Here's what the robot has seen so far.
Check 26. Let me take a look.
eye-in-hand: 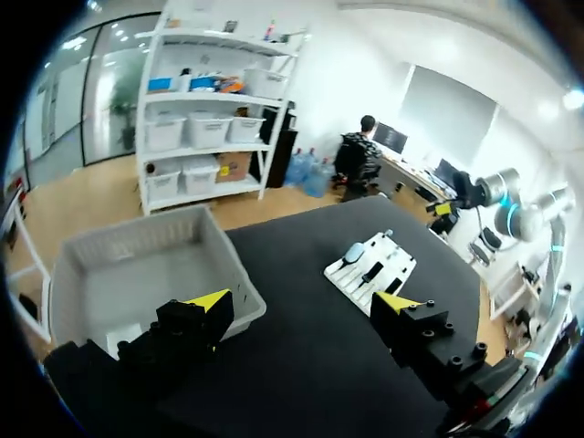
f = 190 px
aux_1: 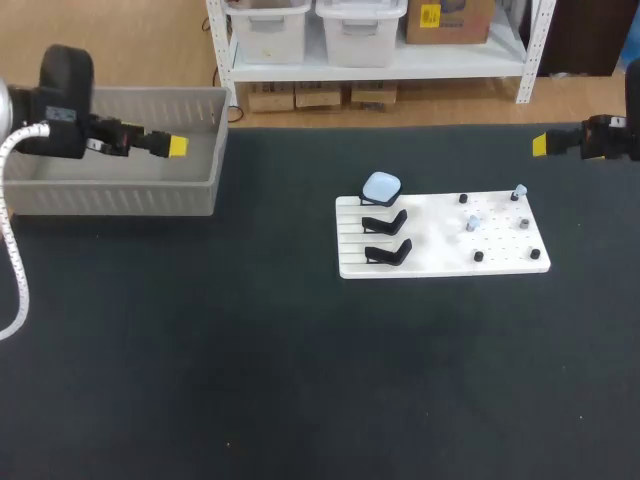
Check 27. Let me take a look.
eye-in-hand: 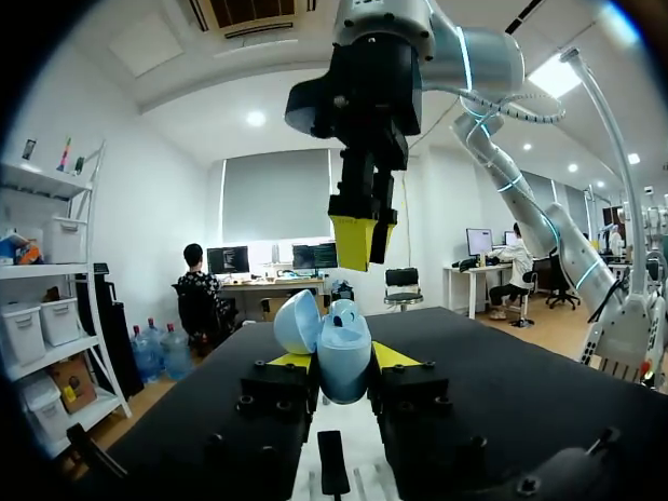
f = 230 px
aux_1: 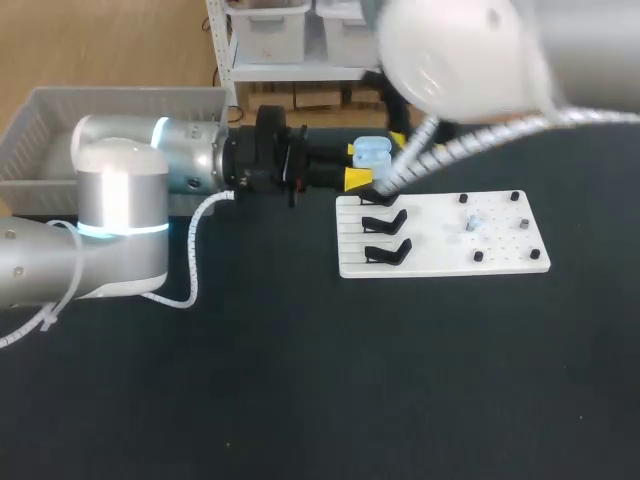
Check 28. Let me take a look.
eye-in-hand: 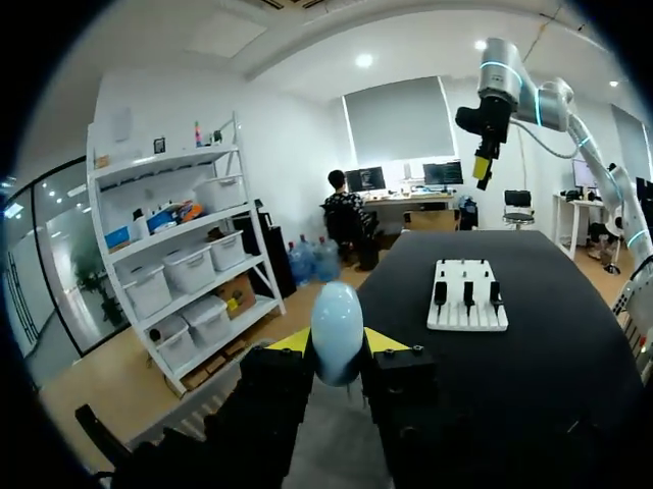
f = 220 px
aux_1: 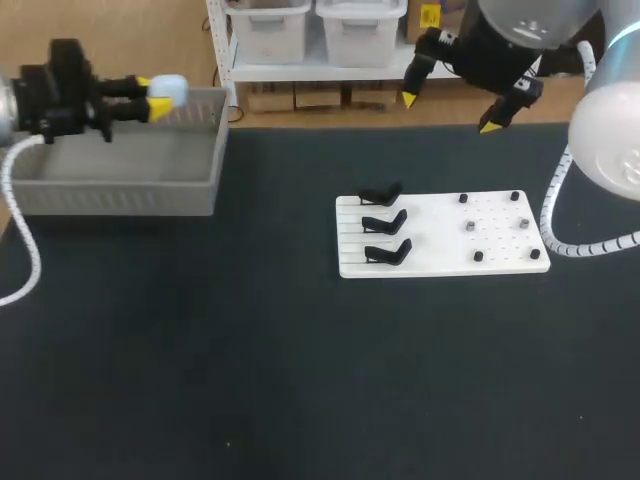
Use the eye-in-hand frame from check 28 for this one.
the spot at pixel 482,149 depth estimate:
0.28 m
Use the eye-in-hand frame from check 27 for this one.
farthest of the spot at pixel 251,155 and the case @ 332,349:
the spot at pixel 251,155
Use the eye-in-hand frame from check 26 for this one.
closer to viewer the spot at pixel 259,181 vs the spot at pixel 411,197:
the spot at pixel 411,197
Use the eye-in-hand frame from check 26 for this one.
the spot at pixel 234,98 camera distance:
1.14 m
